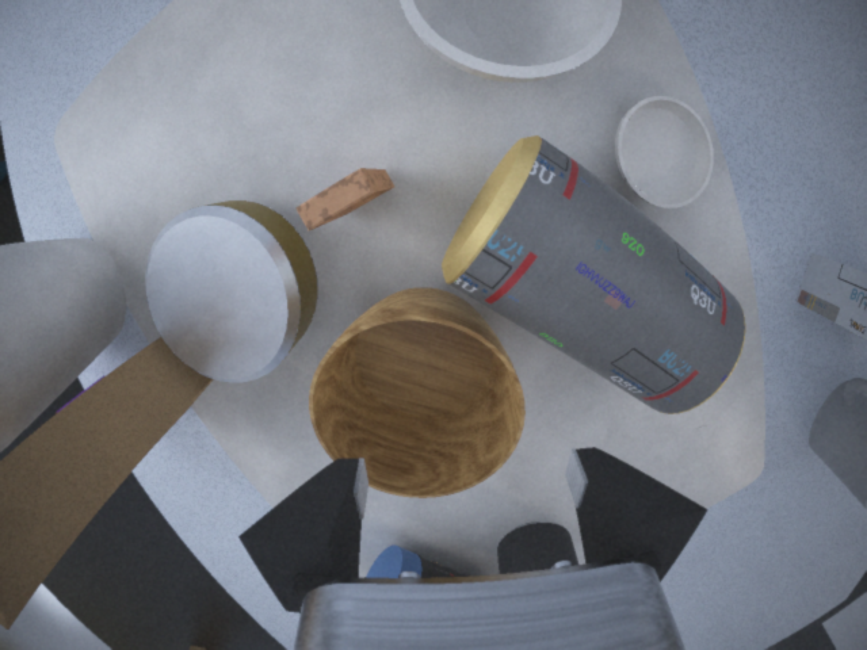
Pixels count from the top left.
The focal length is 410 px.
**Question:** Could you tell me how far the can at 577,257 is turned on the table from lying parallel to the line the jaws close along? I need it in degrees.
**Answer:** 32°

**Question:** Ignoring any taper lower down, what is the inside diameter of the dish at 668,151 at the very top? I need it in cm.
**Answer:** 4.9 cm

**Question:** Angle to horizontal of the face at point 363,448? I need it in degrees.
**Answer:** 85°

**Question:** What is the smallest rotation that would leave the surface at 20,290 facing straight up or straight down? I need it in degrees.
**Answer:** 85°

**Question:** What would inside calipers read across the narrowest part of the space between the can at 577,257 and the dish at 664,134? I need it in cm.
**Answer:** 1.5 cm

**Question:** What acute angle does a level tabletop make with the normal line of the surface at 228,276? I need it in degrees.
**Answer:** 90°

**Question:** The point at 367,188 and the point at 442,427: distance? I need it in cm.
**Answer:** 12.7 cm

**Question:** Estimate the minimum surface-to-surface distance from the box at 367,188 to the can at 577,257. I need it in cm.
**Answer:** 3.4 cm

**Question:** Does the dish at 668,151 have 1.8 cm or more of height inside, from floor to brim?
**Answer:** Nope

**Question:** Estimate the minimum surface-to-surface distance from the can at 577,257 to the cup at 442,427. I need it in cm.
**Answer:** 0.6 cm

